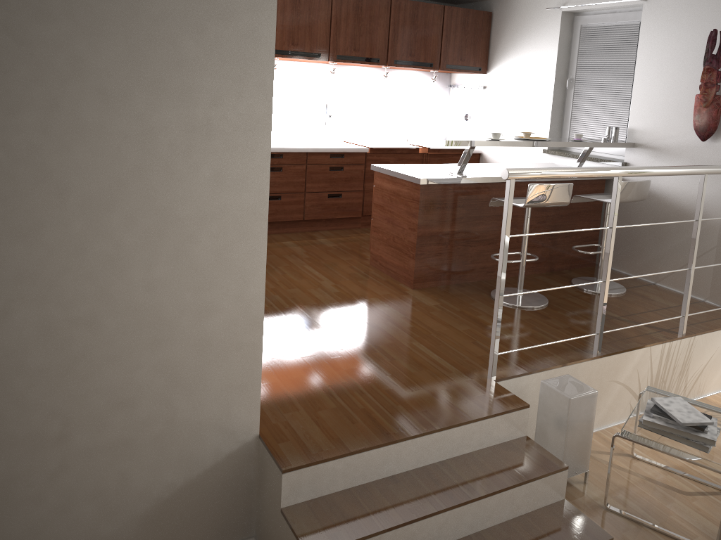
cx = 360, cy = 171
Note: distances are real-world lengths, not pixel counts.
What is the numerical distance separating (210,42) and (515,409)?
2.04 m

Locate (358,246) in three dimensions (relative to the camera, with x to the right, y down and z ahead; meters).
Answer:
(-0.02, 0.65, 5.37)

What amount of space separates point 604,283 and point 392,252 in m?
1.61

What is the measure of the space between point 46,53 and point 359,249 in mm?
3672

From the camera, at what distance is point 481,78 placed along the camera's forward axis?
21.5 feet

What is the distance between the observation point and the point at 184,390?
2.26 metres

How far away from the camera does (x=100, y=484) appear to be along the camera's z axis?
2.17 metres

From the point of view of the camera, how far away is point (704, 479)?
3083 mm

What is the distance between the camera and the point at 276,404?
8.77 ft

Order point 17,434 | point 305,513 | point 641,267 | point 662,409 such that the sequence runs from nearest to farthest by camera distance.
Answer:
point 17,434 < point 305,513 < point 662,409 < point 641,267

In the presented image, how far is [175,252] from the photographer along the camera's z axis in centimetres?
217

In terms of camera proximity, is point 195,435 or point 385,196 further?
point 385,196

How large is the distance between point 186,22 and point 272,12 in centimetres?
31

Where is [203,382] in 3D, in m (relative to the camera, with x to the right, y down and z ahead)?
(-0.58, 0.79, 2.30)

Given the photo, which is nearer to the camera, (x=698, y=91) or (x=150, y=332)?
(x=150, y=332)

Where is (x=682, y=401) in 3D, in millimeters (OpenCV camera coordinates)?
(1481, 1057, 2835)

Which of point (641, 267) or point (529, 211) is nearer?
point (529, 211)

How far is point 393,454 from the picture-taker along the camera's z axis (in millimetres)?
2466

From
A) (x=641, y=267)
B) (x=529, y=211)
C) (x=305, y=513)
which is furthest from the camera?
(x=641, y=267)

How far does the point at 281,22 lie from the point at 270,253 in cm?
198

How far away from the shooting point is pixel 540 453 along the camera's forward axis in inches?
106

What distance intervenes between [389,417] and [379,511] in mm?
419

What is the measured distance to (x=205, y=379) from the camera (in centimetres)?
230
